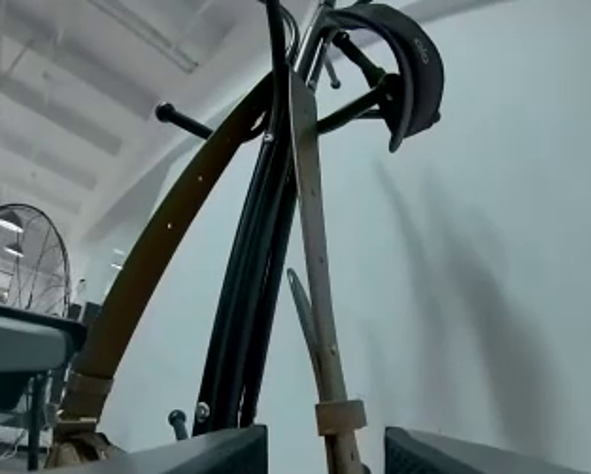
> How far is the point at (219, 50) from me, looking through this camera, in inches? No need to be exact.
89
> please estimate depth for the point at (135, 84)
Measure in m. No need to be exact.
3.09
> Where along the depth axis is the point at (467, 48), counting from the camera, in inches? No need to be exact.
24
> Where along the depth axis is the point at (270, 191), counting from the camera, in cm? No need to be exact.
27
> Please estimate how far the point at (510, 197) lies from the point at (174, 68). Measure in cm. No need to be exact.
331
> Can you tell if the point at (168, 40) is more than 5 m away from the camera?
No
